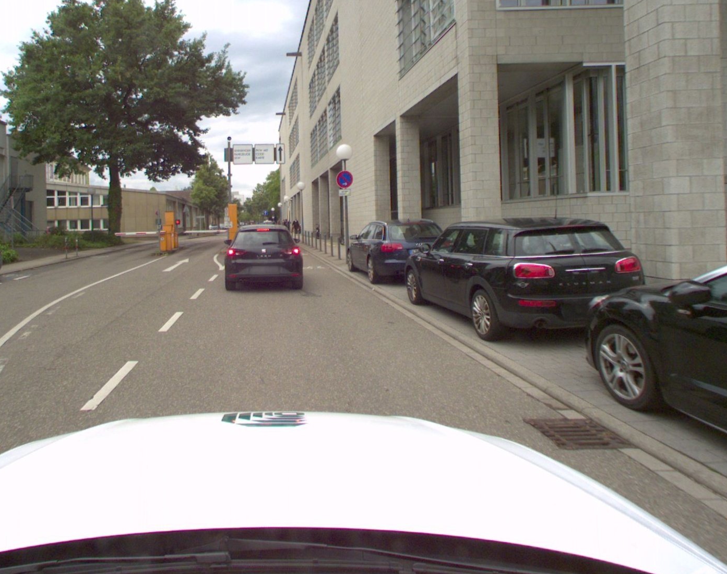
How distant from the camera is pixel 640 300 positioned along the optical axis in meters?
4.31

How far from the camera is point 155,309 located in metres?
8.56

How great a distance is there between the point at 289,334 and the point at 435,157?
17555 millimetres

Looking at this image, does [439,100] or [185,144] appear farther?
[185,144]

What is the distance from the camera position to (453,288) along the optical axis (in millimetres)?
7483

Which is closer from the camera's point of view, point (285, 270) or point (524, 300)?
point (524, 300)

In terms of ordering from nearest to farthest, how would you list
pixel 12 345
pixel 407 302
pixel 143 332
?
pixel 12 345 < pixel 143 332 < pixel 407 302

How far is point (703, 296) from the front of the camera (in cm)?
370

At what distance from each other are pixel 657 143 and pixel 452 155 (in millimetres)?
14626

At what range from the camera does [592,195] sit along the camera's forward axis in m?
12.6

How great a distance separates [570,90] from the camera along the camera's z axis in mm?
15797

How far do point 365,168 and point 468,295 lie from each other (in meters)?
16.3

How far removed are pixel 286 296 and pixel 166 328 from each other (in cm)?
344

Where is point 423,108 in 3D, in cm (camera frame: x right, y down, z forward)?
(177, -548, 1586)

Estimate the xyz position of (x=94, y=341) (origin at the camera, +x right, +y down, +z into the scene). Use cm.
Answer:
(-351, 74, 619)

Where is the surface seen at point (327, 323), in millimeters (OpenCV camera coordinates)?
(-590, 529, 7769)

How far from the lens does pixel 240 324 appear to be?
7417 mm

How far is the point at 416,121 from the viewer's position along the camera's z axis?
17.1 metres

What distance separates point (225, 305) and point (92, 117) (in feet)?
86.1

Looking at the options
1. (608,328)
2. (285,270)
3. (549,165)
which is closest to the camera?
(608,328)

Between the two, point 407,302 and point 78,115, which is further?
point 78,115

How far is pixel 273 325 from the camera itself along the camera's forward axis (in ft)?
24.5

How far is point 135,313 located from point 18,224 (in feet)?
105
